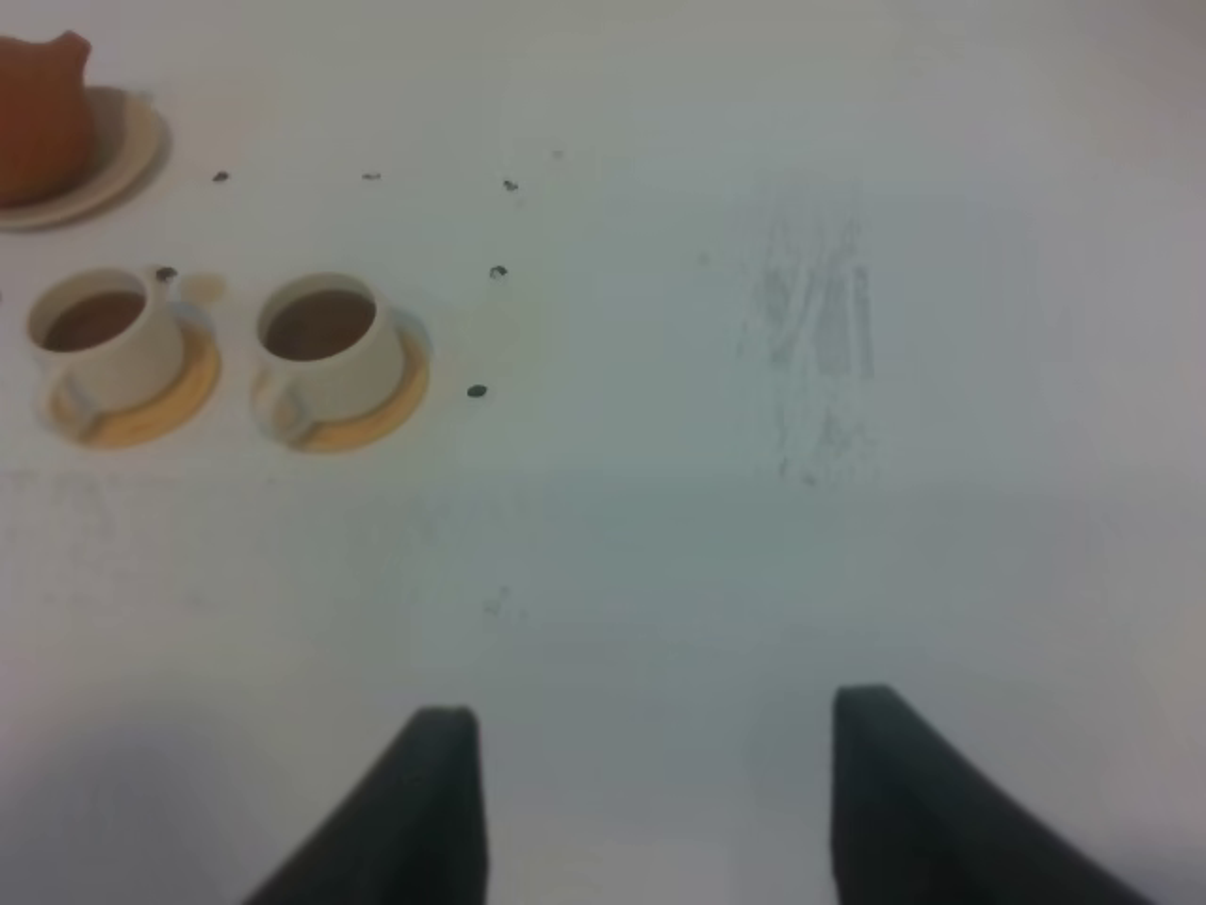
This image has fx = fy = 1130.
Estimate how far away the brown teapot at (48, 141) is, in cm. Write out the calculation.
Real size ≈ 7.2 cm
Opposite edges: (48, 42), (48, 195)
Size in the image = 195 - 42 = 153 px
Distance = focal length * real size / size in the image = 1130 * 7.2 / 153 = 53.2 cm
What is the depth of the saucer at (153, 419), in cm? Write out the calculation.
Real size ≈ 6.3 cm
Opposite edges: (116, 448), (214, 341)
Size in the image = sqrt((214 - 116)^2 + (448 - 341)^2) = 145 px
Distance = focal length * real size / size in the image = 1130 * 6.3 / 145 = 49.1 cm
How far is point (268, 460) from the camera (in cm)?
46.4
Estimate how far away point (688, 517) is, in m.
0.427
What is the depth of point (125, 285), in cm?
48.0
